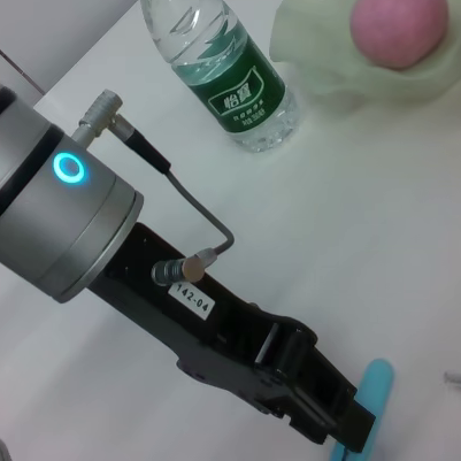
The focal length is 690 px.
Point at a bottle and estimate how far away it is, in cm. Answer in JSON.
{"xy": [212, 60], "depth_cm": 48.4}
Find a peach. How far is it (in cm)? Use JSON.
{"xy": [400, 21], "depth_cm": 46.9}
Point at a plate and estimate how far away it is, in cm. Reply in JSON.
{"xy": [309, 37], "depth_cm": 54.0}
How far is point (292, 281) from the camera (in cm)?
44.1
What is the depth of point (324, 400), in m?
0.289
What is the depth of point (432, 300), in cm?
37.4
